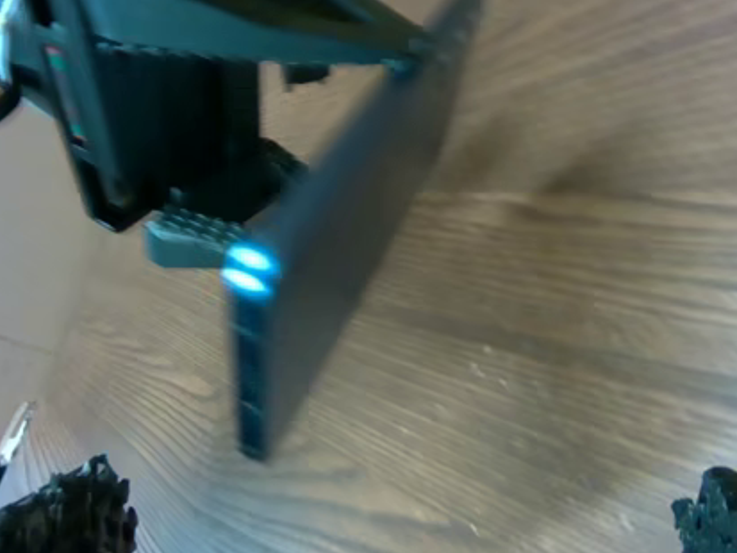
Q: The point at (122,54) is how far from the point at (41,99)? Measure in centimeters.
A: 5 cm
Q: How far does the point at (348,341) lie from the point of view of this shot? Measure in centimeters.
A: 36 cm
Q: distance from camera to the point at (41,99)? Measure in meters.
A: 0.20 m
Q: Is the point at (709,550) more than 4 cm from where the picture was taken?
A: yes
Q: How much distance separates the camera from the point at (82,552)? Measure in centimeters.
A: 8 cm
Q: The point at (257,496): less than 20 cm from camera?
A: no
